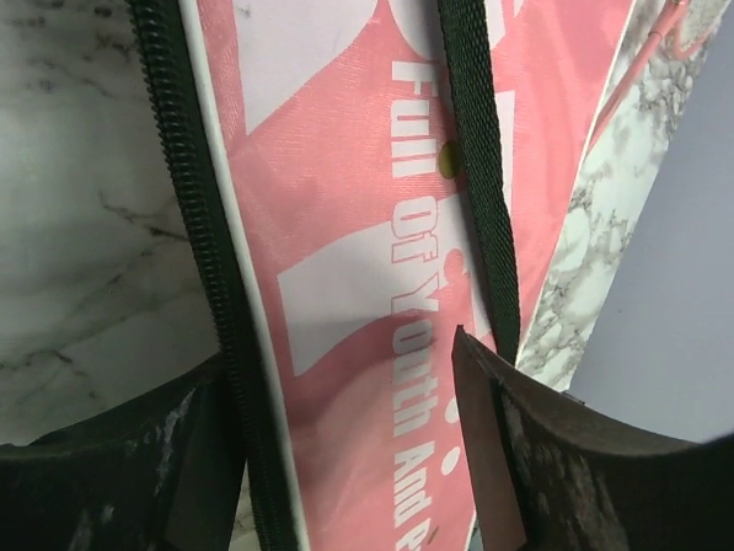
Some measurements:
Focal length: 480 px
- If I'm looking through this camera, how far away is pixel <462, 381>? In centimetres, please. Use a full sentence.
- Pixel <462, 381> has a depth from the camera of 13.8 centimetres.
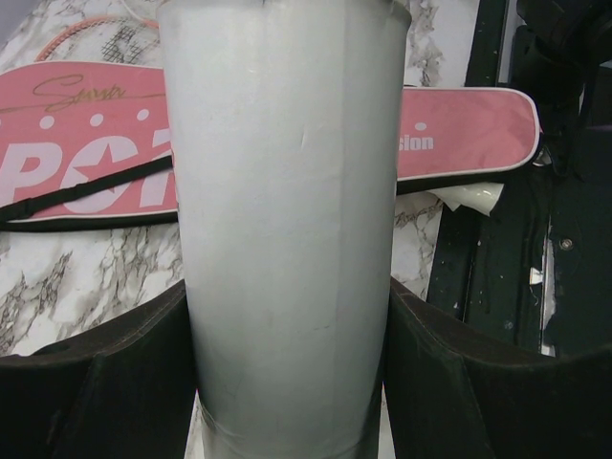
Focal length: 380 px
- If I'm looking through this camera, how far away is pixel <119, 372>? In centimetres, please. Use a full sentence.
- Pixel <119, 372> has a depth from the camera of 7.5 centimetres.
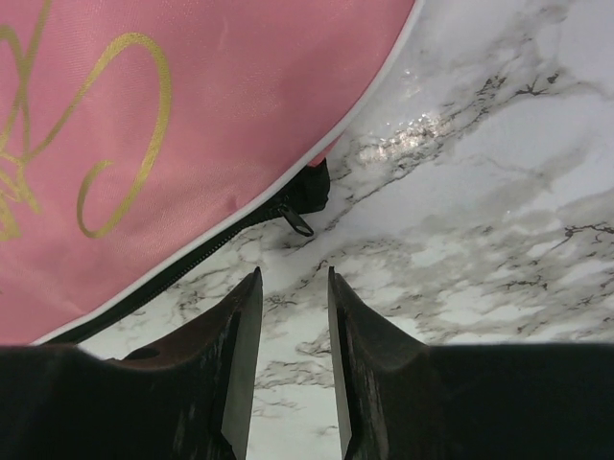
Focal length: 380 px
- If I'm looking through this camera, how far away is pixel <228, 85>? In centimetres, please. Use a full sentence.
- Pixel <228, 85> has a depth from the camera of 11.0 centimetres.
